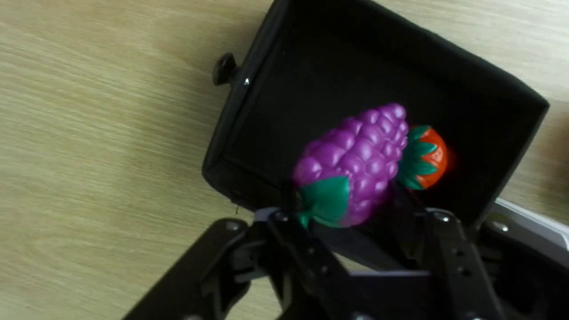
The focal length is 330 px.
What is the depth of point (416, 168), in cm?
21.5
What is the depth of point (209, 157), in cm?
20.0
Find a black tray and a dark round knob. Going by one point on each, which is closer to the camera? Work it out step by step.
Black tray: pixel (340, 59), depth ≈ 24.6 cm
Dark round knob: pixel (226, 68), depth ≈ 20.9 cm
Comparison: 20.9 < 24.6
Closer: dark round knob
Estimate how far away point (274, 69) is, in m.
0.25
